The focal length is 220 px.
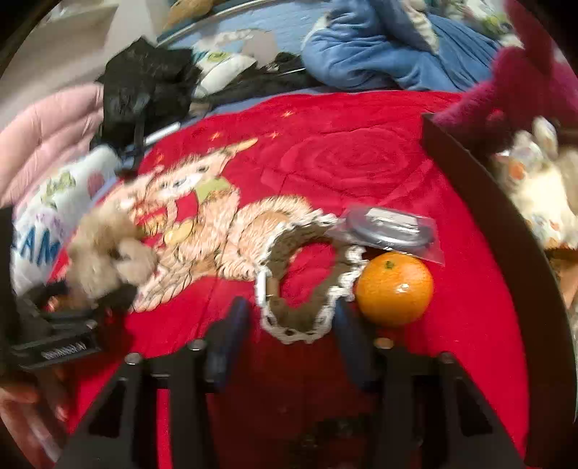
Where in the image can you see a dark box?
[506, 202]

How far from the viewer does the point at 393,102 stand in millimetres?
313

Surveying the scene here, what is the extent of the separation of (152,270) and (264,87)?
709 millimetres

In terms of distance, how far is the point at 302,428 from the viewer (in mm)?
72

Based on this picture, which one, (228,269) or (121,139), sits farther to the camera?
(121,139)

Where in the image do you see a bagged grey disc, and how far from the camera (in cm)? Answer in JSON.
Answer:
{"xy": [390, 227], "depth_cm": 11.9}

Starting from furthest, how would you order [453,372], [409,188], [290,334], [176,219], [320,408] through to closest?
[176,219] > [409,188] > [290,334] > [320,408] > [453,372]

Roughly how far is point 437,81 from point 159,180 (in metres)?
0.665

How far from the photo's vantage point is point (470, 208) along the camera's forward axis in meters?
0.128

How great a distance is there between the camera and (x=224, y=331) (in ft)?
0.282

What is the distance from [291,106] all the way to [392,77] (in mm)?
333

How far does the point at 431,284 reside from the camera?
8.6 cm

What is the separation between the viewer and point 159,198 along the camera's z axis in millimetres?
242

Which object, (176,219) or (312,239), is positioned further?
(176,219)

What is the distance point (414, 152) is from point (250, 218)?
186 millimetres

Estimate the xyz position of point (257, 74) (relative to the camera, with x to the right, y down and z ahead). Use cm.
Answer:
(-12.0, -65.7, 66.4)

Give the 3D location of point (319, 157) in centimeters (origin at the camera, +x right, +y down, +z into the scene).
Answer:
(3.3, -9.3, 22.1)

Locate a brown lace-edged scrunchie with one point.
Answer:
(307, 289)

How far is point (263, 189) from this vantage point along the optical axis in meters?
0.199

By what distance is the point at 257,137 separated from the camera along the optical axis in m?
0.307

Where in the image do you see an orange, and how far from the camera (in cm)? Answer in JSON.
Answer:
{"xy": [396, 289], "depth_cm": 8.7}
